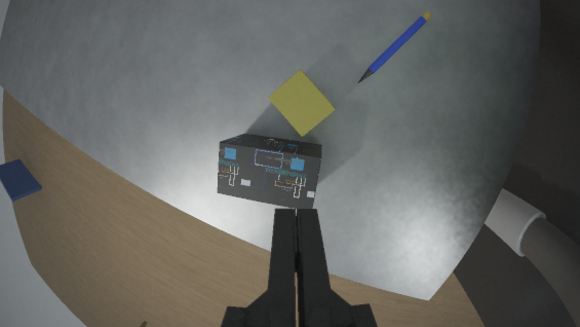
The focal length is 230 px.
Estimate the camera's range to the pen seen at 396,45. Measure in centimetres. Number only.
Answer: 23.1
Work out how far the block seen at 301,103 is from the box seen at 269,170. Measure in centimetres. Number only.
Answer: 7.0
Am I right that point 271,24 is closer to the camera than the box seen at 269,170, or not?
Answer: no
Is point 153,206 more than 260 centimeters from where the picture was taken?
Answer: no
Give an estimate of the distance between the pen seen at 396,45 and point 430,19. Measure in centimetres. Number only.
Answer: 7.5
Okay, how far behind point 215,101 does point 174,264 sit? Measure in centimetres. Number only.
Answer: 98.5
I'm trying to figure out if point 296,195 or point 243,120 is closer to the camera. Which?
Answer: point 296,195
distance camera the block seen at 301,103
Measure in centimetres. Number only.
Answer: 21.5
